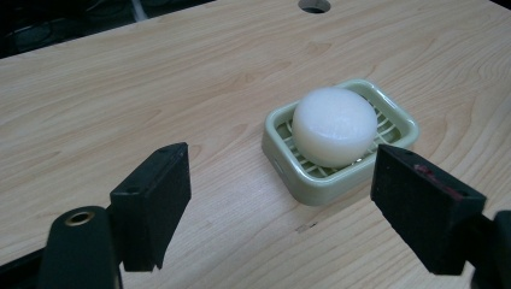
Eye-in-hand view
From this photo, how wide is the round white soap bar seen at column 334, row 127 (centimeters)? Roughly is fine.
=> 6 centimeters
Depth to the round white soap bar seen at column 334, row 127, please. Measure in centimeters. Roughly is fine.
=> 20 centimeters
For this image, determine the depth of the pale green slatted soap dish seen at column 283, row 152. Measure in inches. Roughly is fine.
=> 8 inches
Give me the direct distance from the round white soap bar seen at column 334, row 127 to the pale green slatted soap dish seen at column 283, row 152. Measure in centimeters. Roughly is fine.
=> 4 centimeters
